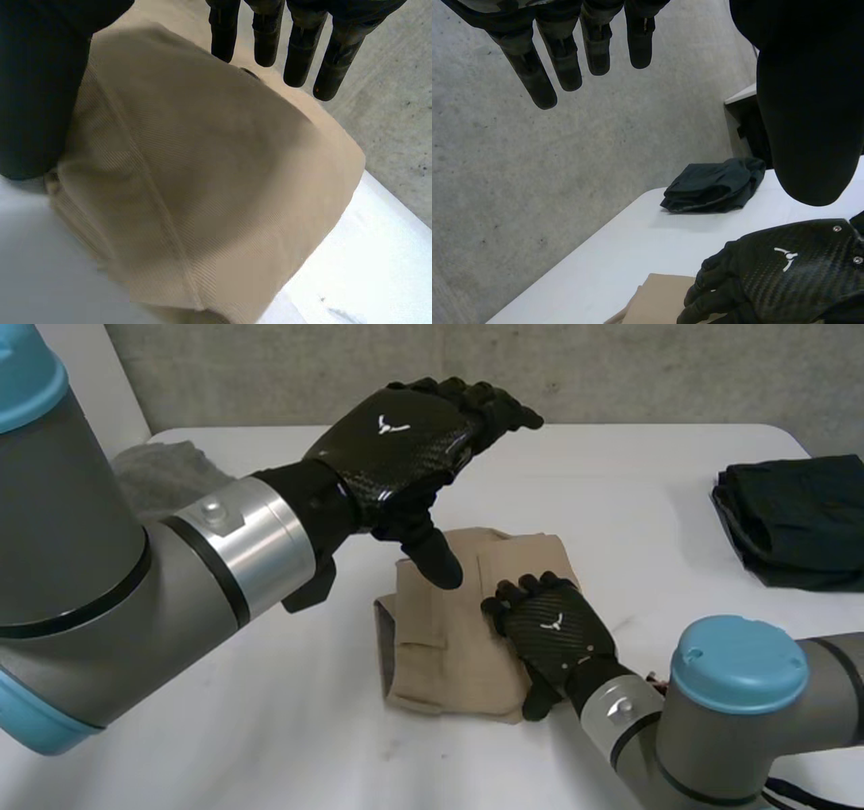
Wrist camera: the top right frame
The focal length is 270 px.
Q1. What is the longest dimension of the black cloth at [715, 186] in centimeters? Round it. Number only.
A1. 23

